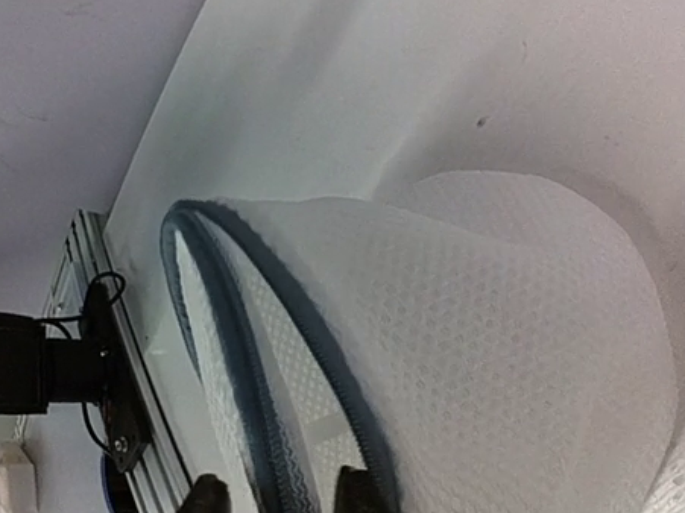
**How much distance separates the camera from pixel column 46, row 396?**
about 40 centimetres

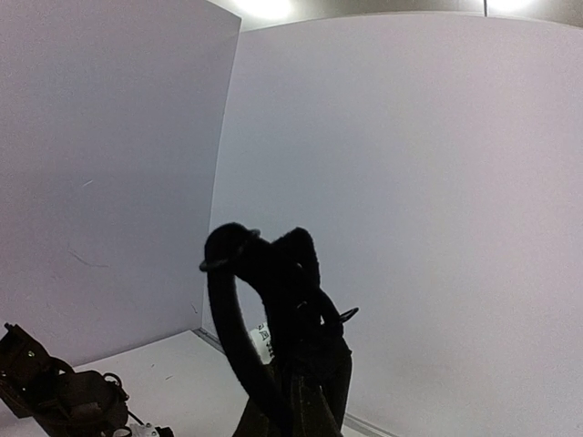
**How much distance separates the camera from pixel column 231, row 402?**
about 63 centimetres

